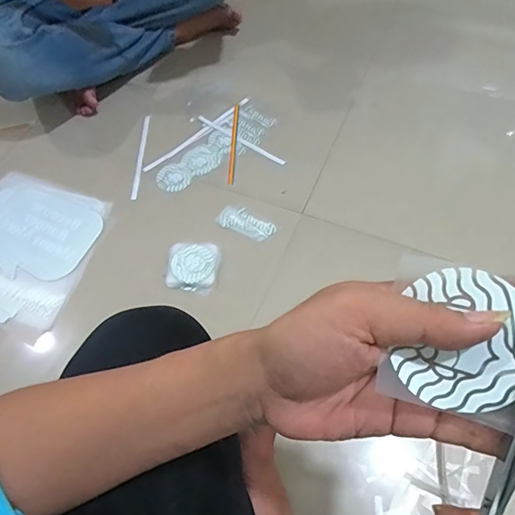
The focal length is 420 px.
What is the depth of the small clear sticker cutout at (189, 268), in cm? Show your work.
Edge pixels: (167, 268), (218, 268)
Real size ~ 8.6 cm
Size in pixels = 218 - 167 = 51 px
Depth = focal length * real size / size in pixels = 420 * 8.6 / 51 = 70.8 cm
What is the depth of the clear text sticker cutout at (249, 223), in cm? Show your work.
Edge pixels: (220, 213), (274, 233)
Real size ~ 10.2 cm
Size in pixels = sqrt((274 - 220)**2 + (233 - 213)**2) = 58 px
Depth = focal length * real size / size in pixels = 420 * 10.2 / 58 = 73.9 cm
